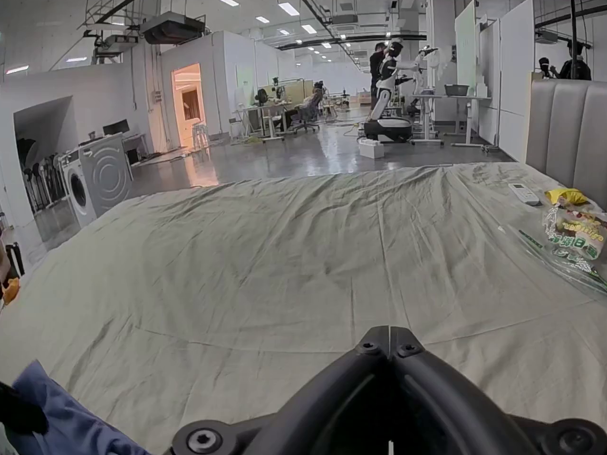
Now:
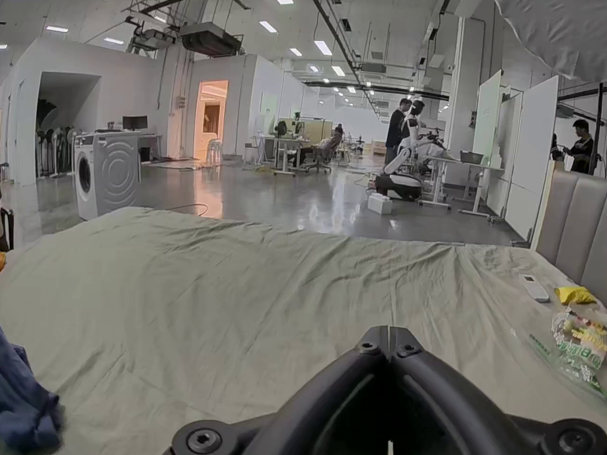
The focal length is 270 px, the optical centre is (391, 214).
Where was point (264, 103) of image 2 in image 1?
[240, 76]
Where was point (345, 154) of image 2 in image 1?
[331, 109]
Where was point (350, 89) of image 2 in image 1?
[325, 45]
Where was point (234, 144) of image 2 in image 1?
[218, 123]
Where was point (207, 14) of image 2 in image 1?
[164, 5]
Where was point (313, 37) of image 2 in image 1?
[278, 1]
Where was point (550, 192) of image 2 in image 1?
[531, 104]
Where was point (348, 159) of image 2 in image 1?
[335, 114]
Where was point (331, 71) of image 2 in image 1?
[302, 31]
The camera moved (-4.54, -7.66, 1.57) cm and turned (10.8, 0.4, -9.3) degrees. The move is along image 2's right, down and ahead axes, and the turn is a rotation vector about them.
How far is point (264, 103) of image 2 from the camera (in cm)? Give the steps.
In image 1: (240, 76)
Lens distortion: too large to triangulate
Estimated depth: about 652.3 cm
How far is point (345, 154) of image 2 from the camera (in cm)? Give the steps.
In image 1: (331, 109)
Lens distortion: too large to triangulate
Estimated depth: about 691.6 cm
